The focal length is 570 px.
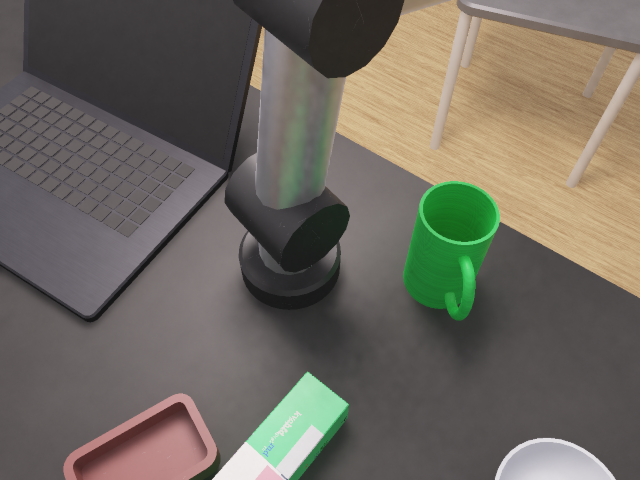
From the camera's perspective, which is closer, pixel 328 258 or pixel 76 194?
pixel 328 258

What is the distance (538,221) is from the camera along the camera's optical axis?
148.4cm

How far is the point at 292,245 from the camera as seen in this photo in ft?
1.548

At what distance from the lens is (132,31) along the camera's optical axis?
645mm

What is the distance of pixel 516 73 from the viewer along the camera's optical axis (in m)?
1.811

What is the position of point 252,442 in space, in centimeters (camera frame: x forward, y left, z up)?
(45.5, 5.3, -16.0)

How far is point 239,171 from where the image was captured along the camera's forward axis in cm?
49.3

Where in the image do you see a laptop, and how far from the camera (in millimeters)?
(116,137), 678 millimeters

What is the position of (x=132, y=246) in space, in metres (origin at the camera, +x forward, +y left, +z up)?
(0.592, 0.193, -0.007)

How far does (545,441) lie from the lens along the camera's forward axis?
0.468m

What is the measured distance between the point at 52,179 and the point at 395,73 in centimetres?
136.3

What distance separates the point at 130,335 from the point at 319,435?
0.696 feet

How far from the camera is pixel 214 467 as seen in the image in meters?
0.472

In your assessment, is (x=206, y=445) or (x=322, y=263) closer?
(x=206, y=445)

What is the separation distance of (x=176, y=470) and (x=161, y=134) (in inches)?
14.93

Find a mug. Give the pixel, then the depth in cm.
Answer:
(445, 256), 49.2 cm

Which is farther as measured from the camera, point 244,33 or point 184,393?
point 244,33

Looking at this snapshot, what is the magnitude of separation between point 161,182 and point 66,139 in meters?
0.138

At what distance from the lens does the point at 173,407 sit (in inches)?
19.44
